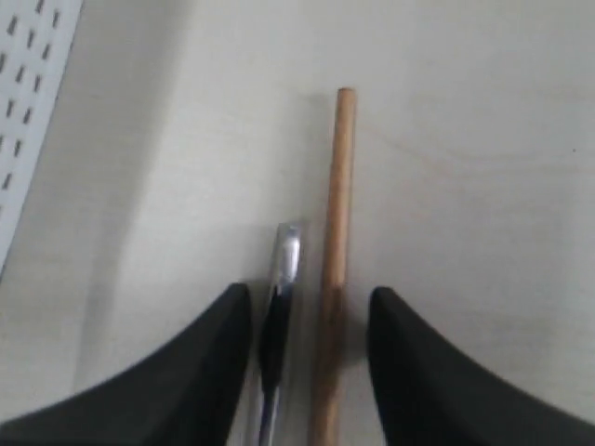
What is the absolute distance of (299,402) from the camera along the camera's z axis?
0.123 metres

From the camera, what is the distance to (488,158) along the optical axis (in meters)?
0.125

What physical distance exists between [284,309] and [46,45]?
0.092 meters

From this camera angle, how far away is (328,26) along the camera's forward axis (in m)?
0.128

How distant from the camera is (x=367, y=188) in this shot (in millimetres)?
126

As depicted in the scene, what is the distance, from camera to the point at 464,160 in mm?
125

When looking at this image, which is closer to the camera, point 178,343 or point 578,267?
point 178,343

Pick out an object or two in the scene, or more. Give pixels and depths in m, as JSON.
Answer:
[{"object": "knife", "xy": [286, 255], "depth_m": 0.124}]

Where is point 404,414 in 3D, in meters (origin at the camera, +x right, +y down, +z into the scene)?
(0.020, 0.039, 0.087)

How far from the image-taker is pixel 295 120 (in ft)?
0.417

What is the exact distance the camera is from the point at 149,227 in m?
0.126

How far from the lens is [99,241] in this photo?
0.415 ft

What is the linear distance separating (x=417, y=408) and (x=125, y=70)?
0.112 metres

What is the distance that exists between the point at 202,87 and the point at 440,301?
87mm

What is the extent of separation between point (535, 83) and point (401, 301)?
0.233 ft

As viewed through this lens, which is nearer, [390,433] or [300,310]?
[390,433]

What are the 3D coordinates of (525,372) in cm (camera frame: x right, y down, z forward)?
(6.0, 4.4, 12.2)
